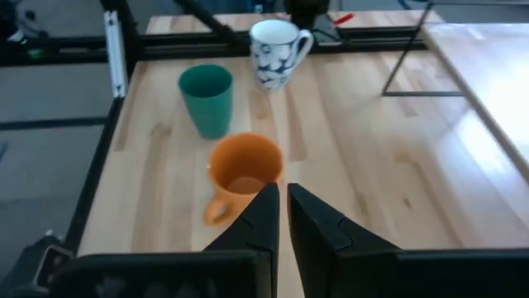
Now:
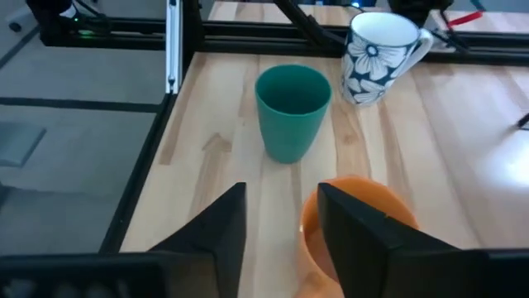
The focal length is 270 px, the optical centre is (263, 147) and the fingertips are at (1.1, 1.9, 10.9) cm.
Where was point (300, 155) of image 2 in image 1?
[223, 131]
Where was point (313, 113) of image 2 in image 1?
[221, 95]
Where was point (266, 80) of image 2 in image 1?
[187, 77]
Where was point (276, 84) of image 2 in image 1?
[196, 79]
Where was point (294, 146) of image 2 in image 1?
[216, 123]
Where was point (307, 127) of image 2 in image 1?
[221, 107]
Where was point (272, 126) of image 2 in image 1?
[196, 110]
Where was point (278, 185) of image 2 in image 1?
[208, 155]
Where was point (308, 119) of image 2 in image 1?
[219, 100]
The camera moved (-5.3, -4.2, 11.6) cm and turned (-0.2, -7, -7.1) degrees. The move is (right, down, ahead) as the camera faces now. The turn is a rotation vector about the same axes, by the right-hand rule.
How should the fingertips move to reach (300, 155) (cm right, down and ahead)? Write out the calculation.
In image 1: (223, 131)
Lens distortion: small
Corrected for the turn = (223, 131) rotated by (0.2, 7, 7.1) degrees = (258, 127)
Parallax in x = 258 - 300 = -42 px
Pixels from centre = 258 - 263 = -5 px
Depth = (focal length * move right - pixels from centre * move ahead) / parallax = (270 * (-5.3) - (-5) * 11.6) / (-42) = (-1431 - (-58)) / (-42) = -1373 / (-42) = 32.7 cm
Right of the camera = (x - centre x) * depth / focal length = (300 - 263) * 32.7 / 270 = 4.5 cm
Down from the camera = (y - centre y) * depth / focal length = (155 - 147) * 32.7 / 270 = 1.0 cm
From the fingertips = (right, down, depth) - fingertips = (4.5, 1.0, 32.7) - (1.1, 1.9, 10.9) = (3.4, -0.9, 21.8) cm
Would closing now pinch that exact spot? no
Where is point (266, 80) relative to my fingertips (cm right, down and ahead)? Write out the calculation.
In image 1: (187, 77)
Lens distortion: small
Corrected for the turn = (187, 77) rotated by (0.2, 7, 7.1) degrees = (230, 71)
Parallax in x = 230 - 266 = -36 px
Pixels from centre = 230 - 263 = -33 px
Depth = (focal length * move right - pixels from centre * move ahead) / parallax = (270 * (-5.3) - (-33) * 11.6) / (-36) = (-1431 - (-382.8)) / (-36) = -1048.2 / (-36) = 29.1 cm
Right of the camera = (x - centre x) * depth / focal length = (266 - 263) * 29.1 / 270 = 0.3 cm
Down from the camera = (y - centre y) * depth / focal length = (80 - 147) * 29.1 / 270 = -7.2 cm
From the fingertips = (right, down, depth) - fingertips = (0.3, -7.2, 29.1) - (1.1, 1.9, 10.9) = (-0.8, -9.1, 18.2) cm
Would closing now pinch that exact spot? no
